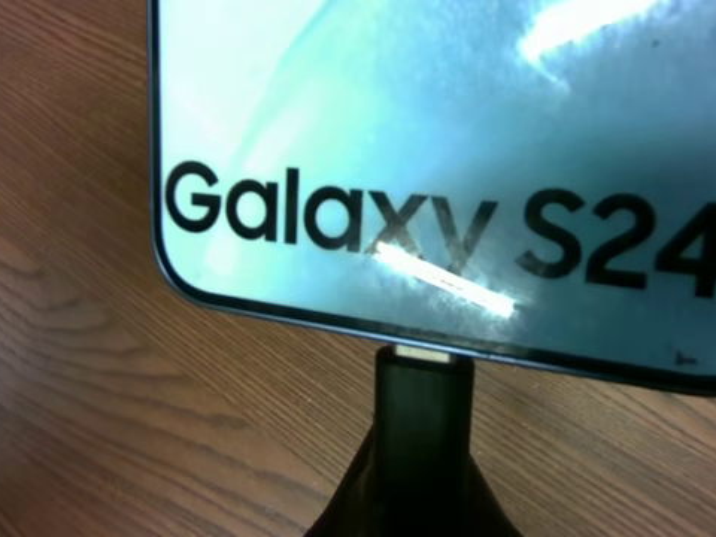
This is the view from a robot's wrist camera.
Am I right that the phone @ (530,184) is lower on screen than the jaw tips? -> no
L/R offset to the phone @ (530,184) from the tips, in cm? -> right by 1.3
